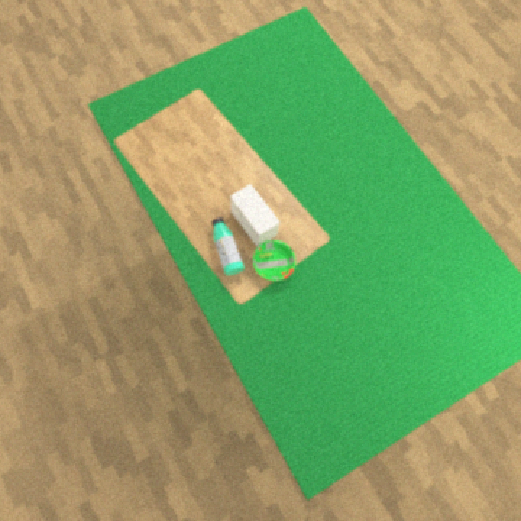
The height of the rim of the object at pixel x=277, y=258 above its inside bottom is 0.019 meters.
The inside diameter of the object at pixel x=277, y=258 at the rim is 0.089 meters.
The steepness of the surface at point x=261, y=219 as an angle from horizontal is 1 deg.
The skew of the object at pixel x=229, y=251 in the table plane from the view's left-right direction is 71 deg.
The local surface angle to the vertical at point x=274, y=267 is 89 deg.
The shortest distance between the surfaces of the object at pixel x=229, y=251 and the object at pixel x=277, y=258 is 0.022 meters.
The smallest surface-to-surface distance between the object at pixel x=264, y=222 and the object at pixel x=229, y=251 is 0.031 meters.
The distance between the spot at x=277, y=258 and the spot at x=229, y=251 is 0.117 meters.
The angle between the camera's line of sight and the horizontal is 71 deg.
